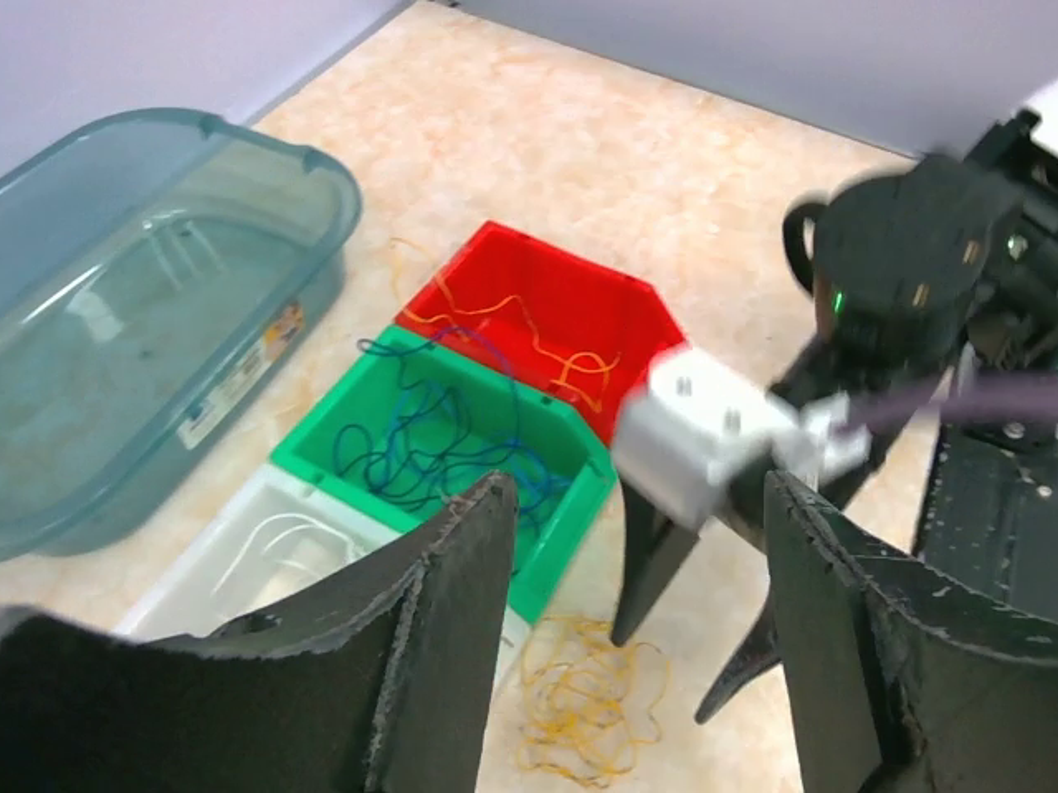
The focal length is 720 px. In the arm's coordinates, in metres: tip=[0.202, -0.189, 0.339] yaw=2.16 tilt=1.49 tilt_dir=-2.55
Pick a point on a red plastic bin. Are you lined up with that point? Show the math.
Red plastic bin: pixel (556, 309)
Going straight down, the gripper lands at: (625, 754)
Error right in the picture: about -0.060 m
Error up in the picture: about 0.314 m
Picture right, in the arm's axes = (cos(yaw), sin(yaw)) = (cos(2.16), sin(2.16)) = (-0.556, 0.831)
Picture up, in the arm's axes = (-sin(yaw), cos(yaw)) = (-0.831, -0.556)
Move = error right * picture right + error up * picture up = -0.060 * (-0.556, 0.831) + 0.314 * (-0.831, -0.556) = (-0.228, -0.224) m
Target = tip + move = (0.202, -0.189) + (-0.228, -0.224) = (-0.026, -0.413) m
Distance to move = sqrt((-0.228)^2 + (-0.224)^2) = 0.320 m
Lined up (within 0.02 m)? 0.320 >= 0.02, so no
